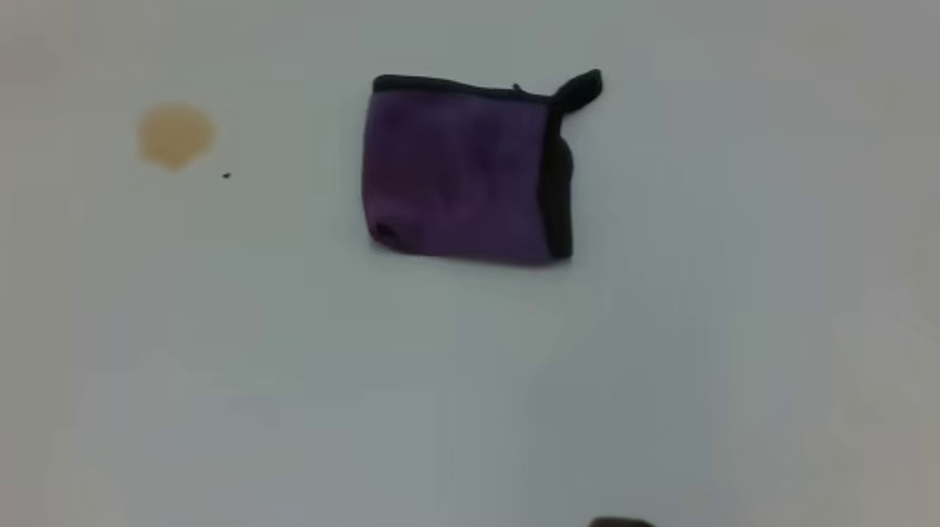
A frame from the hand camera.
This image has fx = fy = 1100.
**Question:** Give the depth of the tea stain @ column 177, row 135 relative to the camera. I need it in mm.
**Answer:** about 616mm

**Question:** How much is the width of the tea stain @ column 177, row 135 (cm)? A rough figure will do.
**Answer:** about 4cm

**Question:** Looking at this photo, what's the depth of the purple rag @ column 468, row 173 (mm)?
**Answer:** about 573mm

